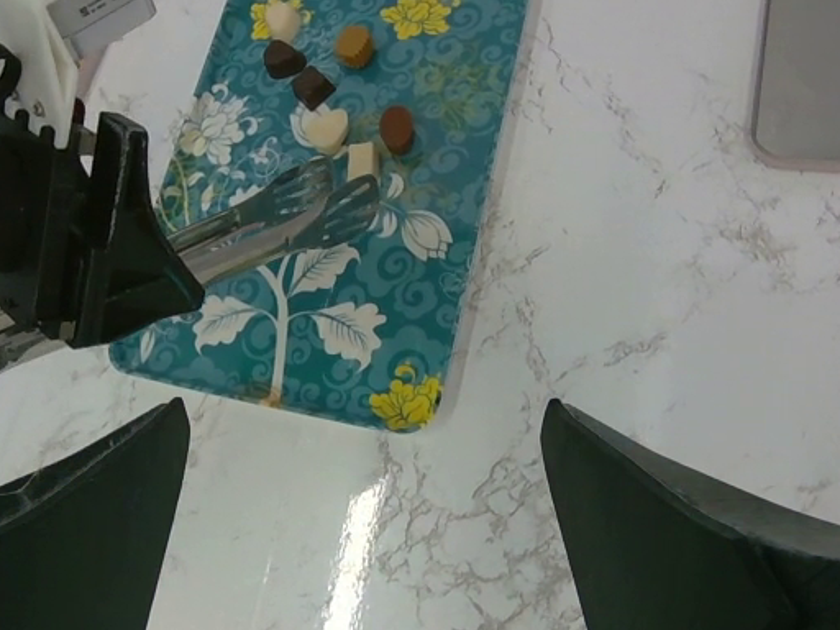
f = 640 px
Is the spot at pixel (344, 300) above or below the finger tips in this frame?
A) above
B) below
A) above
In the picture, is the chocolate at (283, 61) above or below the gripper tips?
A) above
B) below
A) above
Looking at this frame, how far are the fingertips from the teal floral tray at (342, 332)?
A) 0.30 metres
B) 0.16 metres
A) 0.30 metres
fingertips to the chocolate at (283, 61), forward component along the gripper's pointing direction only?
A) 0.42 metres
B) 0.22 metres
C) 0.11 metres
A) 0.42 metres
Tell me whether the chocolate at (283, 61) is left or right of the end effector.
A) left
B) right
A) left
